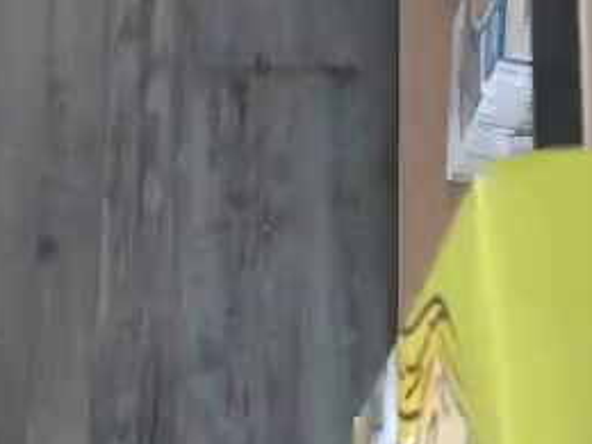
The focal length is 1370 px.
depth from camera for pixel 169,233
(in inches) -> 42.6 in.
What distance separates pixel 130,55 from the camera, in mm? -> 1133 mm.
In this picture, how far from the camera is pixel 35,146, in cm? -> 110.6 cm.
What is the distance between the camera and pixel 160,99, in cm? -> 112.0 cm.
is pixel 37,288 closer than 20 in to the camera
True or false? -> False.
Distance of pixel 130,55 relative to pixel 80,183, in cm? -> 11.6 cm.
